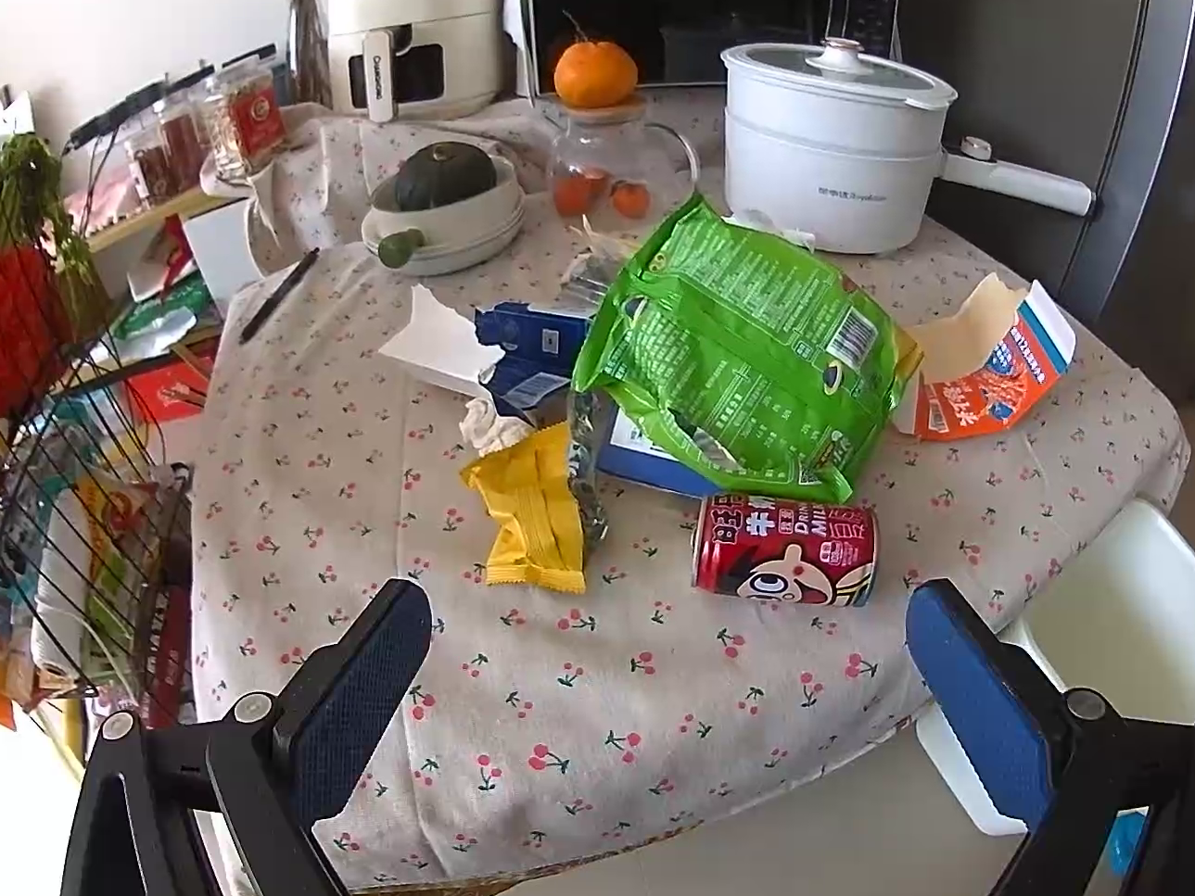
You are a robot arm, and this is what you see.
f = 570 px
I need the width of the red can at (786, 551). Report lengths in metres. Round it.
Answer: My estimate is 0.05 metres.
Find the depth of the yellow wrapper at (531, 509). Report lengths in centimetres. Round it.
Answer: Its depth is about 27 centimetres.
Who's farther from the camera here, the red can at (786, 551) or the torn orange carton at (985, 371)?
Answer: The torn orange carton is further away.
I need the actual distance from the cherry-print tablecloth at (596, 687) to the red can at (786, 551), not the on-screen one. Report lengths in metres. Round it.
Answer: The distance is about 0.11 metres.
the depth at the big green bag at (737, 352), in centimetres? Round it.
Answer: 29 centimetres.
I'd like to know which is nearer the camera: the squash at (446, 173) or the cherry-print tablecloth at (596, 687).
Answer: The cherry-print tablecloth is closer to the camera.
